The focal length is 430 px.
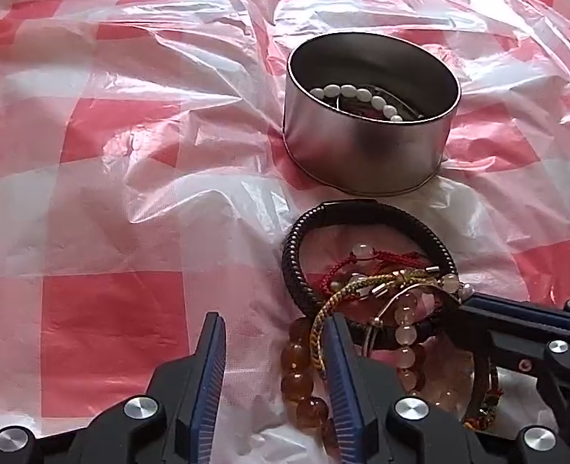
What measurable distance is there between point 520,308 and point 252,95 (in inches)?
7.41

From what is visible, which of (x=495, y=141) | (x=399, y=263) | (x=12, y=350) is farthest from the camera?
(x=495, y=141)

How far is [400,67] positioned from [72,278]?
0.732 ft

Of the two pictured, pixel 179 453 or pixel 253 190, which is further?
pixel 253 190

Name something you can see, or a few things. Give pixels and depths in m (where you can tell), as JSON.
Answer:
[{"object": "sheet", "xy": [27, 217], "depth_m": 0.160}, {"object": "white bead bracelet", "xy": [371, 97]}]

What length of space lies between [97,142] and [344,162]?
0.123 metres

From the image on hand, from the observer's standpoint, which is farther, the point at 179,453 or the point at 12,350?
the point at 12,350

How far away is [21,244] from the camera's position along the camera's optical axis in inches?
6.05

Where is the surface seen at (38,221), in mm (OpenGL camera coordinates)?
(-102, 4, -159)

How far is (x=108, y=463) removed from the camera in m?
0.062

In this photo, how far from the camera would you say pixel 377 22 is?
0.333 metres

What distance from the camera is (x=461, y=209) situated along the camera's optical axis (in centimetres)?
22.3

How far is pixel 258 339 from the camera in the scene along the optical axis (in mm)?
158

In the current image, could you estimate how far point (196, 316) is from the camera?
158mm

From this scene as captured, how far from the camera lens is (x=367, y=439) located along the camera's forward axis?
0.247 feet

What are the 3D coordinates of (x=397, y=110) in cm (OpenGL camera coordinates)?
(7.0, 7.4, -25.5)

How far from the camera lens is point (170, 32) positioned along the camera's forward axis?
0.818ft

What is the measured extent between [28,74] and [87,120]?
70 mm
